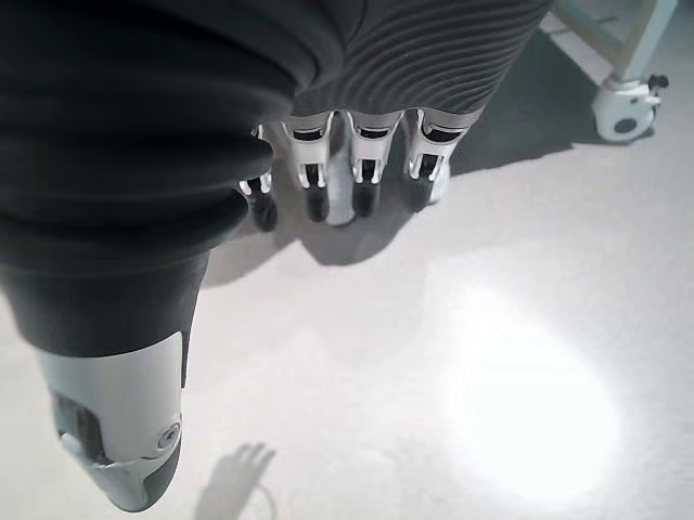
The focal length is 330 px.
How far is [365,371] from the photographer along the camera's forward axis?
57.2 centimetres

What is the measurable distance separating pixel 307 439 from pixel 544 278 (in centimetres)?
48.6

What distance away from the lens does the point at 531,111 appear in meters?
0.75

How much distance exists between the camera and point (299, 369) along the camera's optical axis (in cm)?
59.8

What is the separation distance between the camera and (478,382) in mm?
527

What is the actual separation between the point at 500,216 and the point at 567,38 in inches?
22.52

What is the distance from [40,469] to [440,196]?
3.033ft

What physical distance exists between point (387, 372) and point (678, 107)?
32.52 inches

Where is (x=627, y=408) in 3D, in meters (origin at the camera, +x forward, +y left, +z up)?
(0.472, -0.407, -0.209)

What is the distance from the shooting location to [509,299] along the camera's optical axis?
0.57m

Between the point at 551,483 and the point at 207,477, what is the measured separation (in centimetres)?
51.8

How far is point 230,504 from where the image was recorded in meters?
0.52

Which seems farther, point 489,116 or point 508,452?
point 489,116

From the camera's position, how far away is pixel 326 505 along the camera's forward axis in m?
0.50

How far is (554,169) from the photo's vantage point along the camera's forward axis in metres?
0.67

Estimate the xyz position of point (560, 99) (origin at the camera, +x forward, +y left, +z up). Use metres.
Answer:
(0.749, -0.493, 0.370)

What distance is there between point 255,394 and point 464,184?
583 mm

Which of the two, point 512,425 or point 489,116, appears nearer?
point 512,425

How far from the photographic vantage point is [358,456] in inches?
20.41

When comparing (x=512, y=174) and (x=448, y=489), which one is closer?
(x=448, y=489)

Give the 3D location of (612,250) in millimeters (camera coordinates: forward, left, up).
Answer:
(576, -469, 21)
